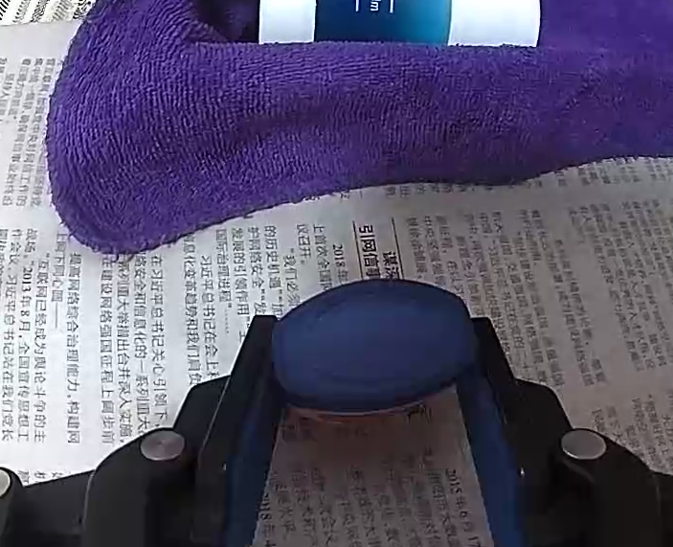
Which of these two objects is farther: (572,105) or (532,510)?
(572,105)

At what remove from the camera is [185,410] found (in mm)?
96

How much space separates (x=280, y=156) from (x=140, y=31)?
0.04 metres

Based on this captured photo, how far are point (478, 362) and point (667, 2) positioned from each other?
0.20 m

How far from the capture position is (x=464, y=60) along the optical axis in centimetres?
12.6

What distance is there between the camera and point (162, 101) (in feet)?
0.38

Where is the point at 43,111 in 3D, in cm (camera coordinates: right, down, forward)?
(-8.3, -4.2, 14.6)

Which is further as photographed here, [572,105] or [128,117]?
[572,105]

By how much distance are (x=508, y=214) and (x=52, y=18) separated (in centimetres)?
15.9

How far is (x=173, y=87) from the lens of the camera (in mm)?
114

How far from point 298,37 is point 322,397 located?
86 mm

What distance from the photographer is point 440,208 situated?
152 mm

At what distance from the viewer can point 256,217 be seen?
0.14 m

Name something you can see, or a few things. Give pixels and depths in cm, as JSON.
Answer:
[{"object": "purple towel", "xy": [572, 95], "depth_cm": 13.4}, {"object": "newspaper", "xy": [16, 248], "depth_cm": 13.0}, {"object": "round blue lid", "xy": [375, 351], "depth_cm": 9.9}]

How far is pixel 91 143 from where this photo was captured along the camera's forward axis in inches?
4.65

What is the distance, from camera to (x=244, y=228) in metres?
0.14

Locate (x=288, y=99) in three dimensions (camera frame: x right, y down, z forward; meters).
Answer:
(-0.010, -0.037, 0.121)
